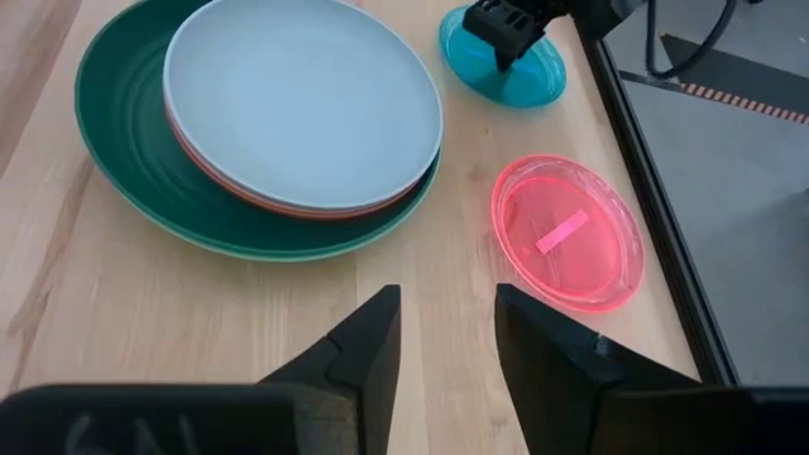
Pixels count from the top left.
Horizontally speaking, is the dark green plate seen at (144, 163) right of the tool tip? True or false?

false

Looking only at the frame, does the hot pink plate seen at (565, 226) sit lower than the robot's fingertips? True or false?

false

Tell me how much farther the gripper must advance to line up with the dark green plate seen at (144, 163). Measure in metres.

0.160 metres

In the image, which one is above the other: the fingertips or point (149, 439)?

the fingertips

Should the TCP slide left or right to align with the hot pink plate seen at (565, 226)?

right

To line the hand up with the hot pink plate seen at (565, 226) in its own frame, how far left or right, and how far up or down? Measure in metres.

0.135 metres right / 0.072 metres down

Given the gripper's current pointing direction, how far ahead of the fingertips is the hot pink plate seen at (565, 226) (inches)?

10.1 inches

